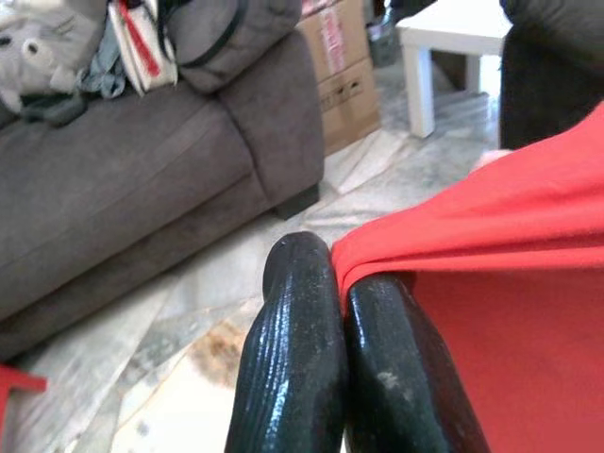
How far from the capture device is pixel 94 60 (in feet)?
2.90

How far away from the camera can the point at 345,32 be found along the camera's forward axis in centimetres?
103.3

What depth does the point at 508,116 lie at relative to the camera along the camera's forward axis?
24.65 inches

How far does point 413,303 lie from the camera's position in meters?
0.07

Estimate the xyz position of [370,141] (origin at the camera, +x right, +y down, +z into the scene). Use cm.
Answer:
(20.8, -27.2, 123.2)

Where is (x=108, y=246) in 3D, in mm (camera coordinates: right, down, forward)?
(-434, 47, 833)

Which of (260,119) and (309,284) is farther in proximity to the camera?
(260,119)

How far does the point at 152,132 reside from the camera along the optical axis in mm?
790

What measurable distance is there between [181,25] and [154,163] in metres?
0.29

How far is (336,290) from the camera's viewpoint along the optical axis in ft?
0.23

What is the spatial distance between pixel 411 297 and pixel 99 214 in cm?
85.4

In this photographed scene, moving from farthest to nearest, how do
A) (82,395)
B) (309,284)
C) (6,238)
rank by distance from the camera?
(82,395) > (6,238) > (309,284)

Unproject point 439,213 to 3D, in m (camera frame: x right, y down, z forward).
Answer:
(0.027, -0.002, 0.079)

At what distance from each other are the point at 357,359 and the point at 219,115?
0.82 meters

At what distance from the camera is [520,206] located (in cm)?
7.6

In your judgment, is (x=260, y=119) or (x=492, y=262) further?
(x=260, y=119)

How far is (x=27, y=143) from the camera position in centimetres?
82.0

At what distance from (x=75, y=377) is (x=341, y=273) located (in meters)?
1.08

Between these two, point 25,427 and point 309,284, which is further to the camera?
point 25,427

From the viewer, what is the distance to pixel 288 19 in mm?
746

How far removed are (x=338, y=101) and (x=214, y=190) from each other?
491 millimetres

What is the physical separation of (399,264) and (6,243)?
0.93m

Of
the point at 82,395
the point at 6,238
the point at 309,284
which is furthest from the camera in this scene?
the point at 82,395
